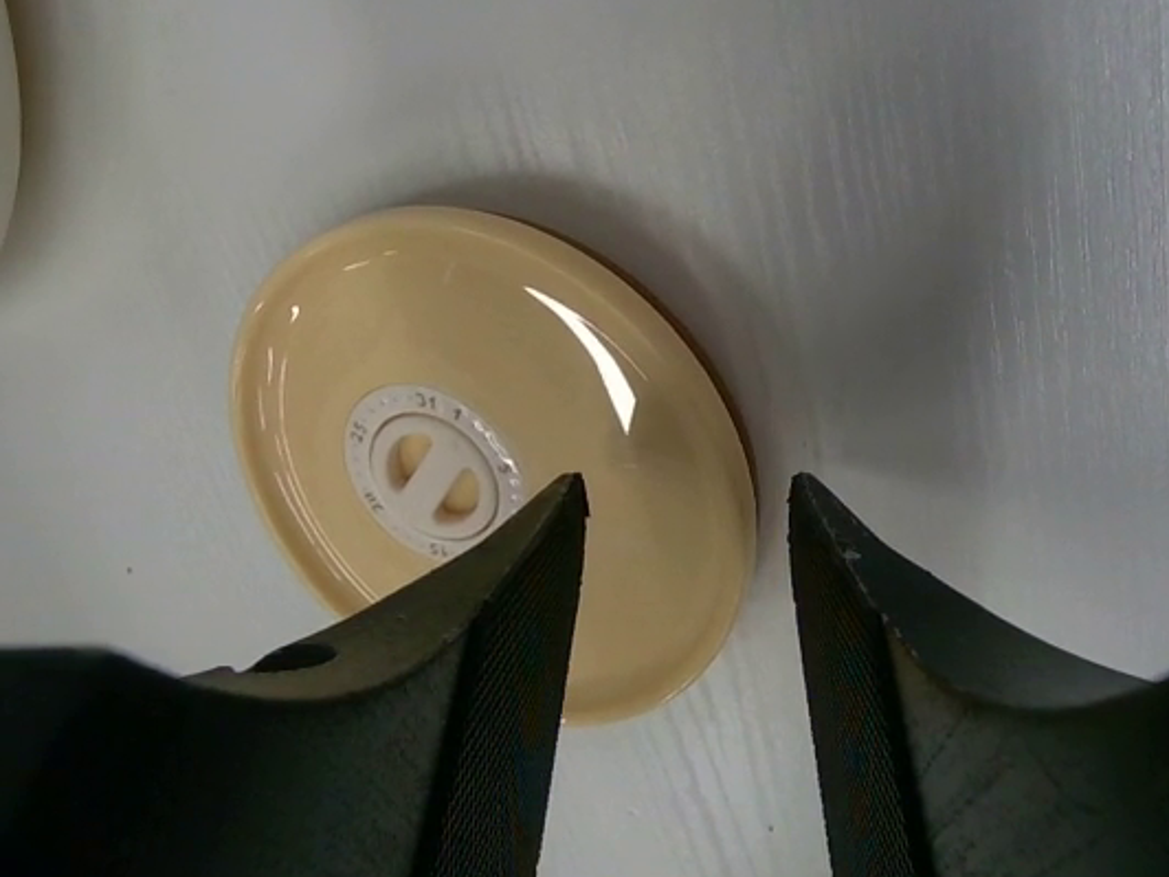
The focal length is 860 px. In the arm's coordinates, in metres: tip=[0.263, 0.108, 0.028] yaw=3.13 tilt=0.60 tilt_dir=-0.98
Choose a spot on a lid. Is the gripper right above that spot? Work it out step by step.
Lid: at (330, 354)
Where the gripper would land: (690, 478)
Error right in the picture: about -0.077 m
Error up in the picture: about 0.012 m
Picture right, in the arm's axes = (cos(yaw), sin(yaw)) = (cos(3.13), sin(3.13)) = (-1.000, 0.012)
Picture up, in the arm's axes = (-sin(yaw), cos(yaw)) = (-0.012, -1.000)
Move = error right * picture right + error up * picture up = -0.077 * (-1.000, 0.012) + 0.012 * (-0.012, -1.000) = (0.077, -0.013) m
New position = tip + move = (0.263, 0.108) + (0.077, -0.013) = (0.340, 0.095) m
Distance to move = sqrt(0.077^2 + (-0.013)^2) = 0.078 m
Lined up (within 0.02 m)? 0.078 >= 0.02, so no
